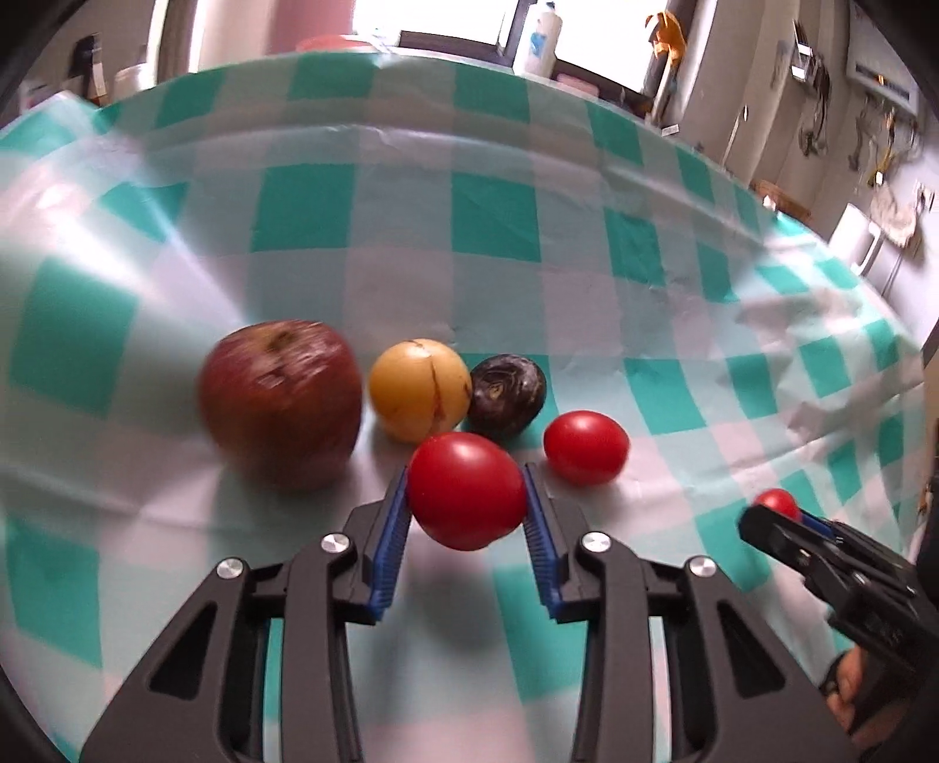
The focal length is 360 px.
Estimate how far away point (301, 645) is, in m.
0.047
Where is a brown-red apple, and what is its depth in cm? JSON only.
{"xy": [280, 402], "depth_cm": 9.9}
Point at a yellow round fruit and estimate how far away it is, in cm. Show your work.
Pixel: (420, 390)
Opposite edges: (373, 408), (467, 369)
Span in the image = sqrt((467 - 373)**2 + (408 - 369)**2) = 102 px
True span ~ 4.2 cm
Depth = focal length * true span / span in the image = 360 * 4.2 / 102 = 14.8 cm
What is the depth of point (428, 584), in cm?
11.9
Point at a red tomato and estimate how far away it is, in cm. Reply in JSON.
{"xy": [466, 490], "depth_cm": 10.0}
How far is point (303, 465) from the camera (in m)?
0.110
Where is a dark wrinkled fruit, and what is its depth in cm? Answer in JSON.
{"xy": [507, 395], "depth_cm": 15.9}
